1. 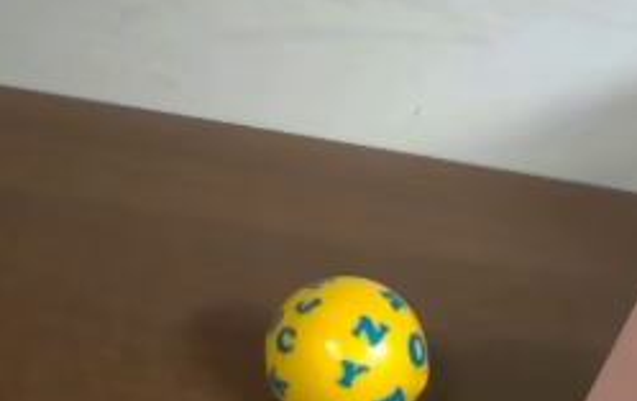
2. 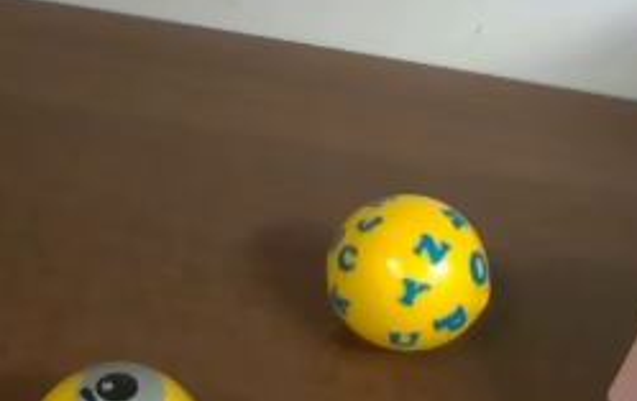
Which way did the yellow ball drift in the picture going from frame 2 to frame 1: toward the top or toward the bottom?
Toward the bottom.
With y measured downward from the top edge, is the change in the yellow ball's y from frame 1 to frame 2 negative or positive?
Negative.
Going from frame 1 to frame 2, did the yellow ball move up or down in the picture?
Up.
